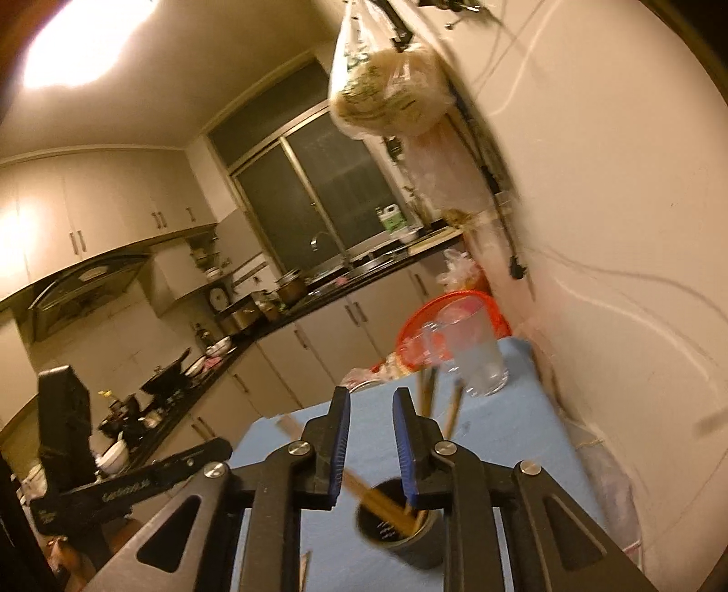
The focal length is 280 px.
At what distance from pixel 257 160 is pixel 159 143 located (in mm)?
914

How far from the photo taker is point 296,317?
5.345 ft

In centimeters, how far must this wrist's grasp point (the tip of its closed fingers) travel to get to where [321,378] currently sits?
171.9

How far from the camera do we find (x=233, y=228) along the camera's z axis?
78.26 inches

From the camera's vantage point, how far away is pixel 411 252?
136.0 centimetres

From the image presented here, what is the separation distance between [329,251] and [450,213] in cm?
128.8

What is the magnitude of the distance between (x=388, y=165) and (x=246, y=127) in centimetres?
125.0

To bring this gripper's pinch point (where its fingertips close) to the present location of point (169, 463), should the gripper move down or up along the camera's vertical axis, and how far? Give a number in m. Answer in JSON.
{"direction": "down", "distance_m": 0.054}

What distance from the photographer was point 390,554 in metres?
0.247

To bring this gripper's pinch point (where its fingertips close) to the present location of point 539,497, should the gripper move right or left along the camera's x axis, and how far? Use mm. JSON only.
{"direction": "right", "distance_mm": 44}

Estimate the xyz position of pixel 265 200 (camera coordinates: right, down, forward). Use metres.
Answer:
(-0.810, -0.965, 1.966)

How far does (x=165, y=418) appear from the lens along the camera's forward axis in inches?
38.88

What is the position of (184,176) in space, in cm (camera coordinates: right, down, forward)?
(-150.4, -118.8, 169.0)

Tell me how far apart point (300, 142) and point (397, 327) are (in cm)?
156.2

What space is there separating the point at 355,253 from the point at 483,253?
118.7cm

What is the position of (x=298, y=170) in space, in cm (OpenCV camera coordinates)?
(-52.2, -113.7, 183.9)

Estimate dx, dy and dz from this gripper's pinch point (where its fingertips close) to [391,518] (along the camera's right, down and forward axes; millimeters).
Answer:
(22, 156, 97)

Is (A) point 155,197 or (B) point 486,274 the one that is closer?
(B) point 486,274

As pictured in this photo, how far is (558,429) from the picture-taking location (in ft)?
0.942

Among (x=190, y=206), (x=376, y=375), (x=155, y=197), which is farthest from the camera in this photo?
(x=190, y=206)

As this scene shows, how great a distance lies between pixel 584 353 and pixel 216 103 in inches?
102.86

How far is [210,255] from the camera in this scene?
200.6 cm

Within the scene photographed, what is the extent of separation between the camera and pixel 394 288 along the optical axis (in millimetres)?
1471

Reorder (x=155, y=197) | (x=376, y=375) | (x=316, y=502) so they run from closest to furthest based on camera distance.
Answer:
(x=316, y=502), (x=376, y=375), (x=155, y=197)

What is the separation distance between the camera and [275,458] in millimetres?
72

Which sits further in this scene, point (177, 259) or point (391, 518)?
point (177, 259)
